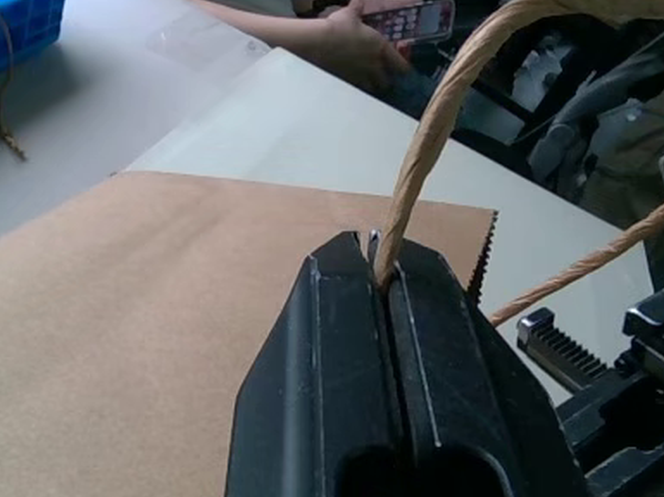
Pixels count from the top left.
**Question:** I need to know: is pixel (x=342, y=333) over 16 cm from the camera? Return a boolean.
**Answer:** False

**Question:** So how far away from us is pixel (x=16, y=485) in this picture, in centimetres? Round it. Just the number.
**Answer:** 12

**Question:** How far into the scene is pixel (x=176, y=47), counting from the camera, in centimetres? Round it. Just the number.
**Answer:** 57

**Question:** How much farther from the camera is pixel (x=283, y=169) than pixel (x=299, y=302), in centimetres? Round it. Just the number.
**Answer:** 42

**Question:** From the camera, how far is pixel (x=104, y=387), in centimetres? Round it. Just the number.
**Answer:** 14

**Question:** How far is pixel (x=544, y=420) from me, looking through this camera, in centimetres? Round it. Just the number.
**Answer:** 7

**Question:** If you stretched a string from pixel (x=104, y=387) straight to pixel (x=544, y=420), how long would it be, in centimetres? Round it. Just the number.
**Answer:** 10

